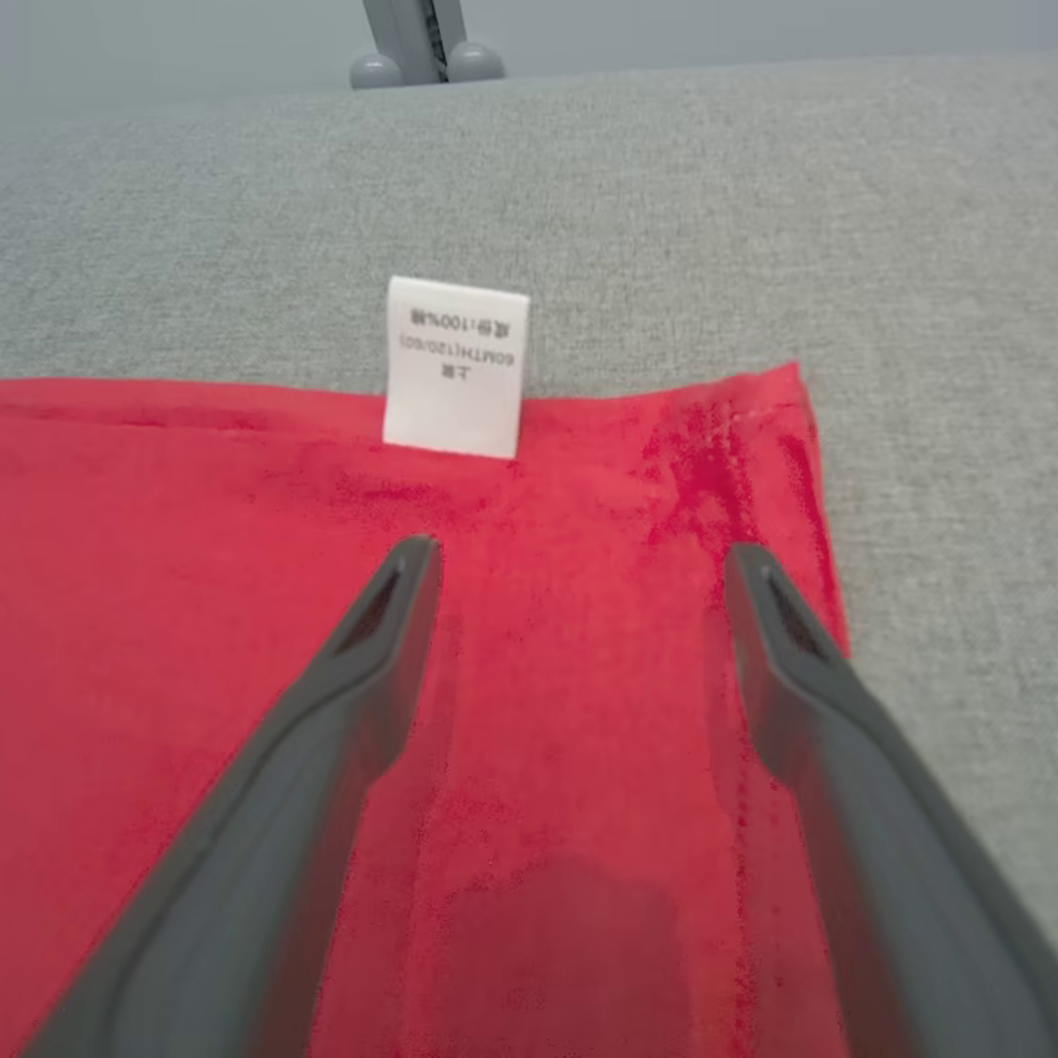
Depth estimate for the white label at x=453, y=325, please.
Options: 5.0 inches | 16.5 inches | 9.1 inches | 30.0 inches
5.0 inches
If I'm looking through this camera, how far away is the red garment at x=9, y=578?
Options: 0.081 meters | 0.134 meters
0.134 meters
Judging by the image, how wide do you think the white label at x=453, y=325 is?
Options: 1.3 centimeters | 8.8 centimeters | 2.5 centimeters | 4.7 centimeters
2.5 centimeters
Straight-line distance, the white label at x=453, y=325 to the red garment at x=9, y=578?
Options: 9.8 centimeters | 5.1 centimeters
9.8 centimeters
